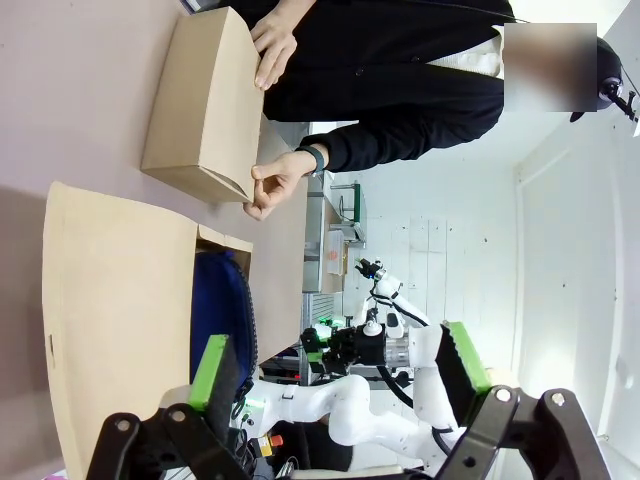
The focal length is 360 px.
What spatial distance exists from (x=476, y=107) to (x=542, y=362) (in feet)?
9.384

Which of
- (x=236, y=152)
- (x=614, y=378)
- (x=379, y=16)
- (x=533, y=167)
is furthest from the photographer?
(x=533, y=167)

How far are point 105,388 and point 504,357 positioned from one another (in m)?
3.609

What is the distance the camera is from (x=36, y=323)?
0.843 feet

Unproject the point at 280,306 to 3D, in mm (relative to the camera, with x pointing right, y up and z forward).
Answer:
(-111, -173, 1013)

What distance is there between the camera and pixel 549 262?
274.8 centimetres

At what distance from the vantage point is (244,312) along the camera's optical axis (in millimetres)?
501

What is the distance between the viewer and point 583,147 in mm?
2259

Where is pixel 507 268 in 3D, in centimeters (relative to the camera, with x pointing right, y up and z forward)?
(183.8, -22.7, 323.0)

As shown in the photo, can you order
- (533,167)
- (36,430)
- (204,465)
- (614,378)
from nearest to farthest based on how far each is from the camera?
1. (204,465)
2. (36,430)
3. (614,378)
4. (533,167)

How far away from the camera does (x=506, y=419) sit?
0.081 metres

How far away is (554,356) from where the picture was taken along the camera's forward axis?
247.7 centimetres

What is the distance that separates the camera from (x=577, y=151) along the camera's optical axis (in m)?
2.350

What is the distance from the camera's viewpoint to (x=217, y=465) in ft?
0.247

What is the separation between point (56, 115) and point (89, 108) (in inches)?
1.90

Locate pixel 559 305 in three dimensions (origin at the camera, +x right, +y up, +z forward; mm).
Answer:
(1985, -498, 2524)

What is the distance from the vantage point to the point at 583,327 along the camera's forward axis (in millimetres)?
2148

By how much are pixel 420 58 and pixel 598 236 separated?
2344 millimetres

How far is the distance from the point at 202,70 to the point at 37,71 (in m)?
0.211

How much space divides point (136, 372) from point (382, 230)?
3.286 metres

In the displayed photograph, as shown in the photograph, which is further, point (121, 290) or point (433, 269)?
point (433, 269)

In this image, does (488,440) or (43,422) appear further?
(43,422)

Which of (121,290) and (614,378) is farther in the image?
(614,378)
